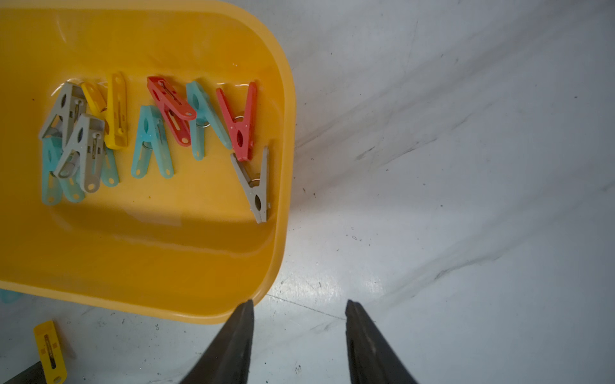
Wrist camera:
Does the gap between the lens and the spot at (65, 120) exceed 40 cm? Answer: nope
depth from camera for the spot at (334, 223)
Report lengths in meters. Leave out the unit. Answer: 0.175
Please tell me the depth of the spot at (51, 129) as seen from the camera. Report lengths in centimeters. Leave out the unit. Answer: 17.8
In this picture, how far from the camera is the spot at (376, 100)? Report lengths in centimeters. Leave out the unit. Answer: 16.4
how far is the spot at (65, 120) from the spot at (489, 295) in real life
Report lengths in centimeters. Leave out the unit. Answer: 35.8
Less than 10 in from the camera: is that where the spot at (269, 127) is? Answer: yep
